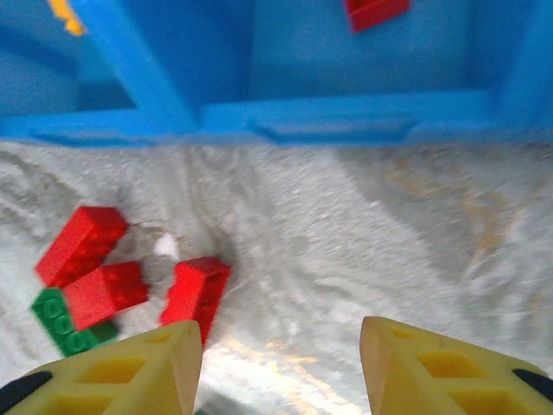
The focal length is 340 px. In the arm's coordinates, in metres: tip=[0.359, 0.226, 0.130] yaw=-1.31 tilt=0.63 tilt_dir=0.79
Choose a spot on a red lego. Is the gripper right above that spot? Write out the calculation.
Red lego: at (95, 228)
Going straight down, the gripper lands at: (346, 283)
Offset right in the picture ≈ -0.160 m
Offset up in the picture ≈ 0.036 m
Picture right, in the arm's axes = (cos(yaw), sin(yaw)) = (cos(-1.31), sin(-1.31)) = (0.258, -0.966)
Picture up, in the arm's axes = (-sin(yaw), cos(yaw)) = (0.966, 0.258)
Move = offset right × picture right + offset up × picture up = -0.160 × (0.258, -0.966) + 0.036 × (0.966, 0.258) = (-0.007, 0.164) m
Goal = tip + move = (0.359, 0.226) + (-0.007, 0.164) = (0.352, 0.390) m
Length of the move = √((-0.007)² + 0.164²) = 0.164 m
Lined up (within 0.02 m)? 0.164 ≥ 0.02, so no
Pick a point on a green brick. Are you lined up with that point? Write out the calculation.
Green brick: at (48, 307)
Going straight down, the gripper lands at: (346, 283)
Offset right in the picture ≈ -0.214 m
Offset up in the picture ≈ -0.021 m
Picture right, in the arm's axes = (cos(yaw), sin(yaw)) = (cos(-1.31), sin(-1.31)) = (0.258, -0.966)
Picture up, in the arm's axes = (-sin(yaw), cos(yaw)) = (0.966, 0.258)
Move = offset right × picture right + offset up × picture up = -0.214 × (0.258, -0.966) + (-0.021) × (0.966, 0.258) = (-0.075, 0.201) m
Goal = tip + move = (0.359, 0.226) + (-0.075, 0.201) = (0.284, 0.427) m
Length of the move = √((-0.075)² + 0.201²) = 0.215 m
Lined up (within 0.02 m)? 0.215 ≥ 0.02, so no
